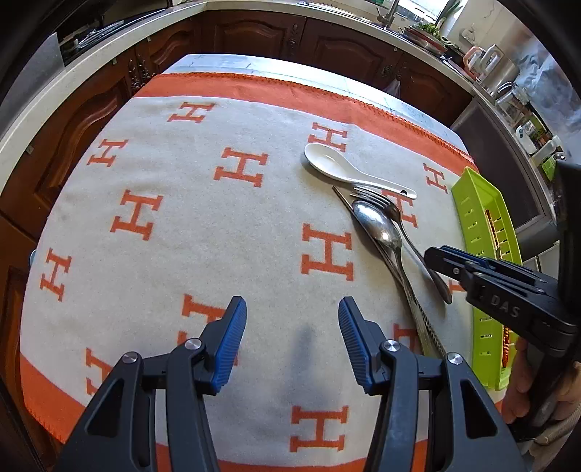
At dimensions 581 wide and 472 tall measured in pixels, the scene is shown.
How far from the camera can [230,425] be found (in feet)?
0.391

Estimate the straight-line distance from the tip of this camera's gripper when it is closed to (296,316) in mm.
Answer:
36

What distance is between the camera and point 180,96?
0.232 m

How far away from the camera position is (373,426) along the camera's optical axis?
0.134 meters

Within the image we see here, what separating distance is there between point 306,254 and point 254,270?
44 mm

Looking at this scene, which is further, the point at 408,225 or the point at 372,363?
the point at 408,225

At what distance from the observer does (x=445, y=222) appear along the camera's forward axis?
0.238 metres

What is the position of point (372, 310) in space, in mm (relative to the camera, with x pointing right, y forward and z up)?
(70, 175, -54)

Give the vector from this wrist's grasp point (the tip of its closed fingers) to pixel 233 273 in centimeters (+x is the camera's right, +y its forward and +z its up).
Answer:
(-4.2, 3.4, 1.4)

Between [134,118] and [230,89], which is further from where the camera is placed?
[230,89]

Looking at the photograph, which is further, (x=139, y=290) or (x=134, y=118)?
(x=134, y=118)

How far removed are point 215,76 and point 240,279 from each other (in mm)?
319

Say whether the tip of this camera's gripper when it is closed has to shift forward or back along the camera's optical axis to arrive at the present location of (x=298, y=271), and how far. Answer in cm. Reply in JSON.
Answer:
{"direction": "forward", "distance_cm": 4.4}

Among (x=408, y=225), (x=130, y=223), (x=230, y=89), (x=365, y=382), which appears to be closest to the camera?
(x=365, y=382)

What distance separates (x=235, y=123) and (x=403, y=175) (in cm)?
21.5

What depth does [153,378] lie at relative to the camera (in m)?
0.064

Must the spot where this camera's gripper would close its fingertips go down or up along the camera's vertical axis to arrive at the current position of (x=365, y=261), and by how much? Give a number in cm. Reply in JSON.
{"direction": "up", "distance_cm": 2.2}

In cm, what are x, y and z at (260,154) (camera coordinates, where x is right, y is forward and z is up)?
(-2.9, 21.3, 9.3)

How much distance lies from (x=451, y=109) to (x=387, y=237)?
996mm

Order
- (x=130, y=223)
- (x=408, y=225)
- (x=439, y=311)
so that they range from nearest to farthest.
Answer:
(x=130, y=223)
(x=439, y=311)
(x=408, y=225)

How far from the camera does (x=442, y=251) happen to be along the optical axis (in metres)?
0.157

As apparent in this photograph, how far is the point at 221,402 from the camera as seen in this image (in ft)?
0.413

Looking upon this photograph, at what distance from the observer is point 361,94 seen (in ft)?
1.072

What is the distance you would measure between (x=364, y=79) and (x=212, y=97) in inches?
28.45

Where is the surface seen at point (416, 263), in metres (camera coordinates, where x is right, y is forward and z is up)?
(0.130, 0.202, -0.018)

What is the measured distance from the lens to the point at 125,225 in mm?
158

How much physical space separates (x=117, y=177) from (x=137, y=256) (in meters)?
0.097
